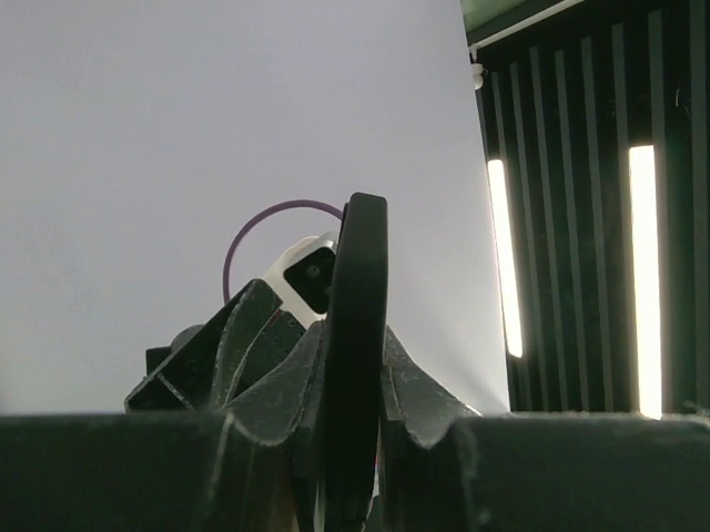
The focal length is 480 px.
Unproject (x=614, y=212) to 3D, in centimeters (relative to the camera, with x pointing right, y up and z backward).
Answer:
(118.2, 24.6, -215.1)

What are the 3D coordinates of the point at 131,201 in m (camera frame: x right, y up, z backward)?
(-0.360, 0.105, -0.771)

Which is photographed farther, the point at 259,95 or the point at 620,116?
the point at 620,116

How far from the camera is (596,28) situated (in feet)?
6.439

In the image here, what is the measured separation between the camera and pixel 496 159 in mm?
2757

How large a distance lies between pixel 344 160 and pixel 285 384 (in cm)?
81.3

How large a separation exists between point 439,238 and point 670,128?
1.360 m

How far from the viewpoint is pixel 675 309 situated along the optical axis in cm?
191.4

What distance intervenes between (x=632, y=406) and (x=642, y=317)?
0.534 m

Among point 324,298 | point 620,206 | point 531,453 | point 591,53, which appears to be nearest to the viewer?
point 531,453

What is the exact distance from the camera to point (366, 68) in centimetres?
86.5

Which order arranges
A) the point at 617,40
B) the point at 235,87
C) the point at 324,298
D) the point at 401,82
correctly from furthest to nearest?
the point at 617,40
the point at 401,82
the point at 235,87
the point at 324,298

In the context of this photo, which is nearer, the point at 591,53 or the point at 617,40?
the point at 617,40

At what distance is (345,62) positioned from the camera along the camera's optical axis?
2.797ft

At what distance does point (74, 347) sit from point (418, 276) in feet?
2.039

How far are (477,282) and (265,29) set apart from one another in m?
0.629

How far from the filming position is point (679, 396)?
6.606 feet

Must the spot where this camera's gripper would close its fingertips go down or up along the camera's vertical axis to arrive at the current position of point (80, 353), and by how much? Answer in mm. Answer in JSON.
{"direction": "down", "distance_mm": 121}

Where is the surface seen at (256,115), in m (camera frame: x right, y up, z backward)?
(-0.167, 0.256, -0.817)

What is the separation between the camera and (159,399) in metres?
0.256

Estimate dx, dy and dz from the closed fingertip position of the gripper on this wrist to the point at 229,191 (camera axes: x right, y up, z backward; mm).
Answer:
(-215, 148, -670)

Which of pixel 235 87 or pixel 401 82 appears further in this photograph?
pixel 401 82

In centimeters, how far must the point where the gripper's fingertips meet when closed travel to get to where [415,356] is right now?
86.2

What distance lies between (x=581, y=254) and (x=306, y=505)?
2532 mm

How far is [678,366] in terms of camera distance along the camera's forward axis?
1977 mm

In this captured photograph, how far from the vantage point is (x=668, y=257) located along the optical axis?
6.118ft

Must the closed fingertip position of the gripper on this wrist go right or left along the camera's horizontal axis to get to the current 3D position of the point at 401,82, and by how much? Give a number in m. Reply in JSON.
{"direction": "right", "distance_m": 0.086}
